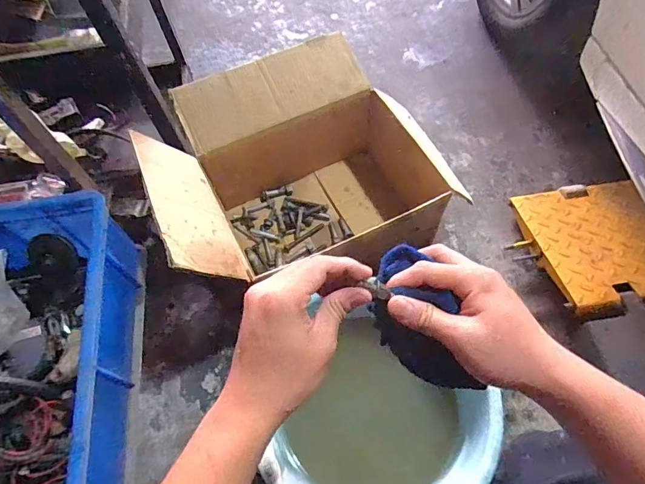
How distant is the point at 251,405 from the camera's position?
0.272 m

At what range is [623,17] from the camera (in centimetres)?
80.8

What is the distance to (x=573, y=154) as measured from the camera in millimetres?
1050

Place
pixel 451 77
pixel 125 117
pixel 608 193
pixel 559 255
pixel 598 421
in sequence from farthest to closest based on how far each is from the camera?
pixel 451 77, pixel 125 117, pixel 608 193, pixel 559 255, pixel 598 421

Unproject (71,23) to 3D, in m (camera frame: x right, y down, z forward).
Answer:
(-0.462, -0.402, 0.775)

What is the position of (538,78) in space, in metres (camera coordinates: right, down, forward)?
(0.565, -0.427, 1.101)

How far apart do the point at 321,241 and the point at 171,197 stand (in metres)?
0.373

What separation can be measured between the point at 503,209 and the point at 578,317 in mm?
304

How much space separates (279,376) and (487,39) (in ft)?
4.477

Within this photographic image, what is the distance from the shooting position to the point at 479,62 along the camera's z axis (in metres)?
1.254

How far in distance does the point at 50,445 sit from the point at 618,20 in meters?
1.184

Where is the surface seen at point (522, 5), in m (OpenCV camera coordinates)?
(0.532, -0.629, 1.122)

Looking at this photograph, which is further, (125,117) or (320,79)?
(125,117)

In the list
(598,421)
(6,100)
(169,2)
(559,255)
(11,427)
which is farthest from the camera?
(169,2)

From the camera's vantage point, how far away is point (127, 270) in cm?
68.4

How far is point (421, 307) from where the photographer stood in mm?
314

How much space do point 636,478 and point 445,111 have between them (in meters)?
1.037

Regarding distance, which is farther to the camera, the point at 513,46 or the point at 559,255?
the point at 513,46

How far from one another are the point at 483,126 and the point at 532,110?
0.143 metres

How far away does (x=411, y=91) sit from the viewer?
120.7cm

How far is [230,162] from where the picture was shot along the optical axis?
909mm

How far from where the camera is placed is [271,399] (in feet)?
0.895
